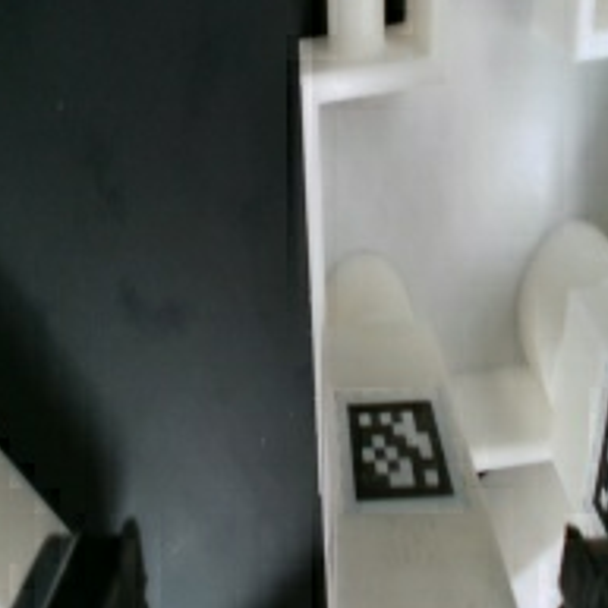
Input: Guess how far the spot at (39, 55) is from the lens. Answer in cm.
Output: Approximately 14.7 cm
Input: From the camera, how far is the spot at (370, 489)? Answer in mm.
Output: Approximately 102 mm
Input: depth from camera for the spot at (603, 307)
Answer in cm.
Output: Approximately 12.9 cm
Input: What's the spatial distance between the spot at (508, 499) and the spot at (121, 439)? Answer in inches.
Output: Approximately 5.4 in
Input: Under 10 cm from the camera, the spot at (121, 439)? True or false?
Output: False
